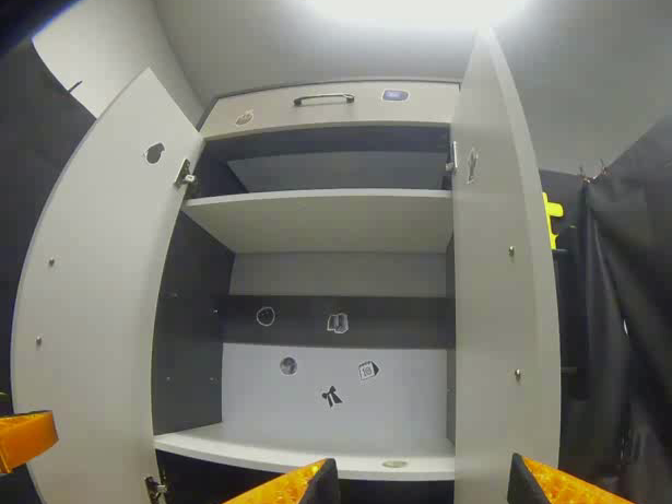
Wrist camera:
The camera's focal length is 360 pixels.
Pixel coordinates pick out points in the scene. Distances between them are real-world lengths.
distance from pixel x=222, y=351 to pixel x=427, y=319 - 0.46 m
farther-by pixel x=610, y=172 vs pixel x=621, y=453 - 0.32 m
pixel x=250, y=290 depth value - 0.80 m
